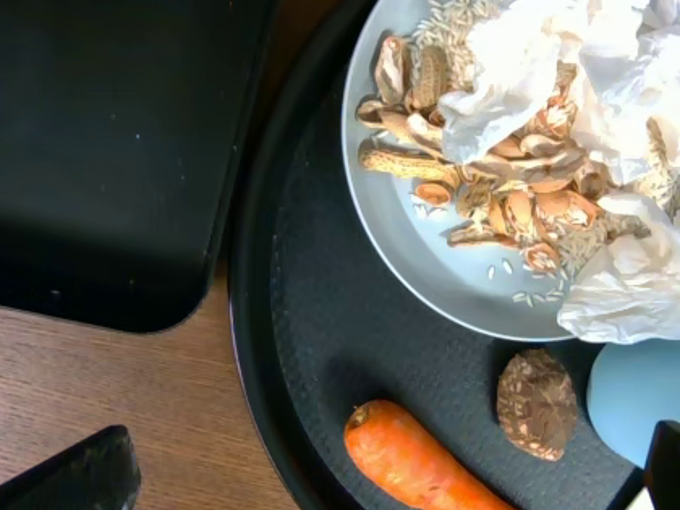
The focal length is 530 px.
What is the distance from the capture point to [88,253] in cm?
23.9

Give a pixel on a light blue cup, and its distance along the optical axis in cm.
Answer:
[654, 402], 20.6 cm

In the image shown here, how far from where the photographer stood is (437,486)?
0.228 meters

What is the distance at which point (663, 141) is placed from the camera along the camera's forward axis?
0.747 feet

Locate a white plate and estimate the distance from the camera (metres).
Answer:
(436, 274), 0.240 metres

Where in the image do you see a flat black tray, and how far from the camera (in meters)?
(41, 122), 0.233 meters

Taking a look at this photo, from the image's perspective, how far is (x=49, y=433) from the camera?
0.810 ft

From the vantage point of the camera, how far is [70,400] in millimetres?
246

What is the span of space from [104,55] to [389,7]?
12.1 centimetres

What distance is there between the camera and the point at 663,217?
0.652ft

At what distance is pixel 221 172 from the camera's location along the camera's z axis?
23.8 centimetres

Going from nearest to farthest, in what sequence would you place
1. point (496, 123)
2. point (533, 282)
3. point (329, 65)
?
point (496, 123) → point (329, 65) → point (533, 282)

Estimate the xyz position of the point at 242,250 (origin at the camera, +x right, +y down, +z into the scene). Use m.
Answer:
(-0.040, -0.002, 0.225)

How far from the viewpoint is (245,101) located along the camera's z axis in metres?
0.234

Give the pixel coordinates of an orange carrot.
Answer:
[436,476]

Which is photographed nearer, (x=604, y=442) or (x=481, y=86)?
(x=481, y=86)

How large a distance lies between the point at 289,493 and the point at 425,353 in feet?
0.308

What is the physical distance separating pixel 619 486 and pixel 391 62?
245mm

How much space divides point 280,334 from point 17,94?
0.484 ft

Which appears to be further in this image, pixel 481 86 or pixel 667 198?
pixel 667 198

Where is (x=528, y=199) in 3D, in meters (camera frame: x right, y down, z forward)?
(0.086, -0.025, 0.231)
